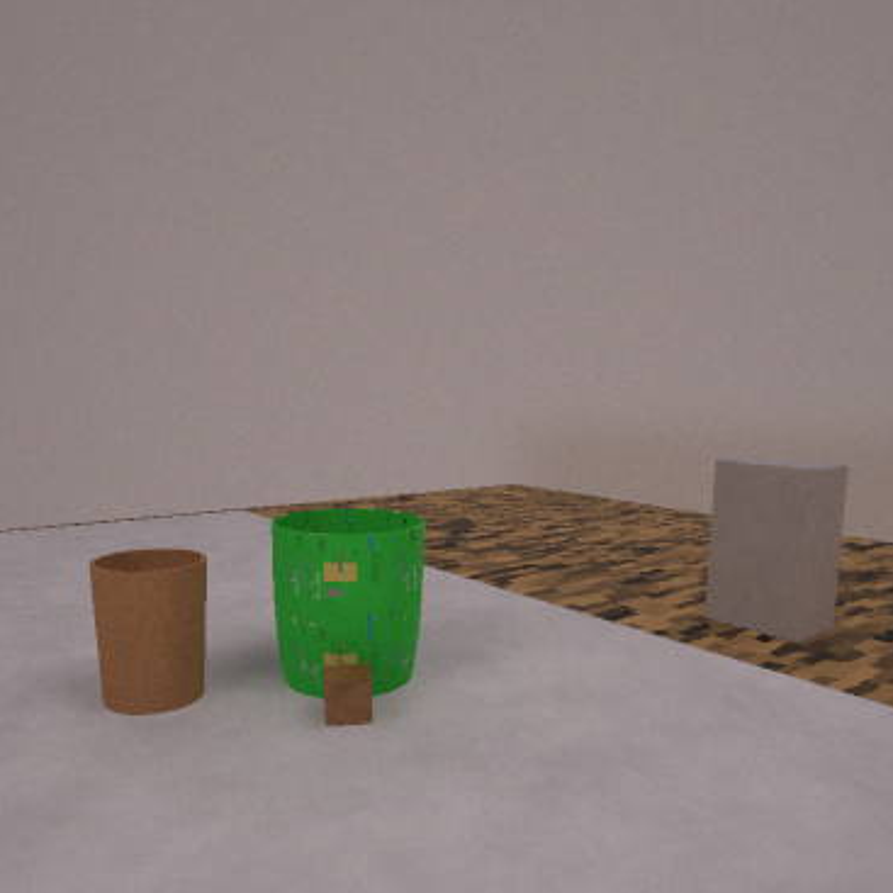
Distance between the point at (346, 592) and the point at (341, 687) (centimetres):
5
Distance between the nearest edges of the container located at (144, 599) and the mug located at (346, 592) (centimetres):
4
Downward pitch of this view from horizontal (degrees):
4
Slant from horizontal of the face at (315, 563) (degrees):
90
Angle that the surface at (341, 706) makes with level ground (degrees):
90
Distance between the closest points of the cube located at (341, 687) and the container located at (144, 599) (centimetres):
7
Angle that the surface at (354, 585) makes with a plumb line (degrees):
1
